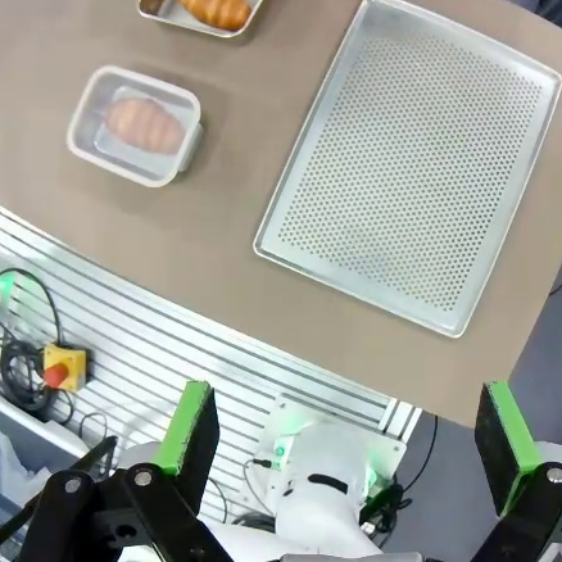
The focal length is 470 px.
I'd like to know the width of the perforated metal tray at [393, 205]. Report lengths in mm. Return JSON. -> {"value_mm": 308}
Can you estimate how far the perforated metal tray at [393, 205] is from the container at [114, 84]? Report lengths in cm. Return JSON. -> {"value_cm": 44.2}
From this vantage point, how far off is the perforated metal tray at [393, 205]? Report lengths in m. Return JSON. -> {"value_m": 0.611}
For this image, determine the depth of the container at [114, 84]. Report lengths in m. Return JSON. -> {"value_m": 0.589}
